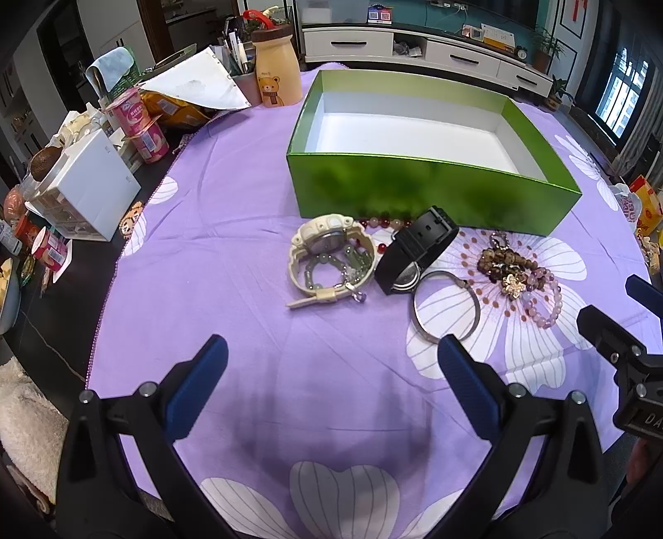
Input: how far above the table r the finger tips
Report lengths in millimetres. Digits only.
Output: 50
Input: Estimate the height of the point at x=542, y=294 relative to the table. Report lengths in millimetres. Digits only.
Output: 0
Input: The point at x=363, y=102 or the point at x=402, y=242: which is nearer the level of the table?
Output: point at x=363, y=102
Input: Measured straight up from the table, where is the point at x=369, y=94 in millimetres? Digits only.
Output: 34
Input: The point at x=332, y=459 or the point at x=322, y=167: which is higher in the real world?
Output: point at x=322, y=167
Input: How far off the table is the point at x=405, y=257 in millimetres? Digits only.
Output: 46
